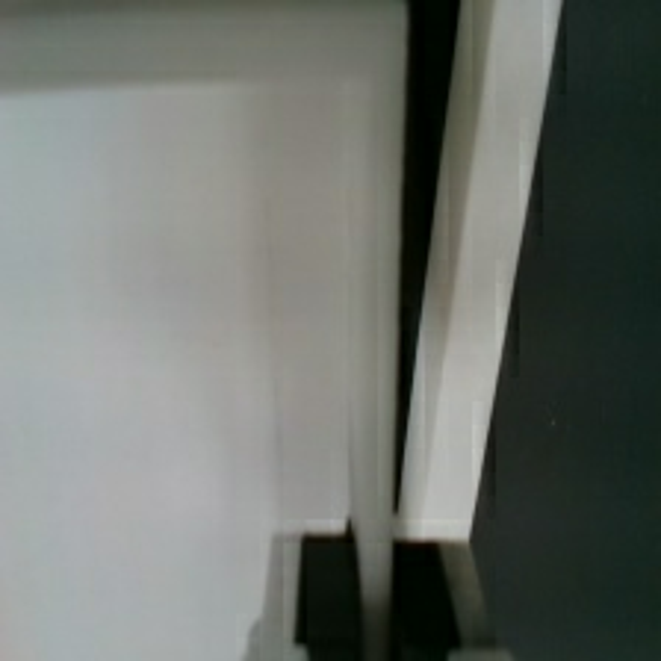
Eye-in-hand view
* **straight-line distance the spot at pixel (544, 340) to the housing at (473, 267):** 5.5 cm
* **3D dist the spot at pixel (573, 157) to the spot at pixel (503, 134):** 4.4 cm
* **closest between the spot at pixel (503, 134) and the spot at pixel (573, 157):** The spot at pixel (503, 134)
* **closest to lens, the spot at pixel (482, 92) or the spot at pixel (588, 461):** The spot at pixel (482, 92)
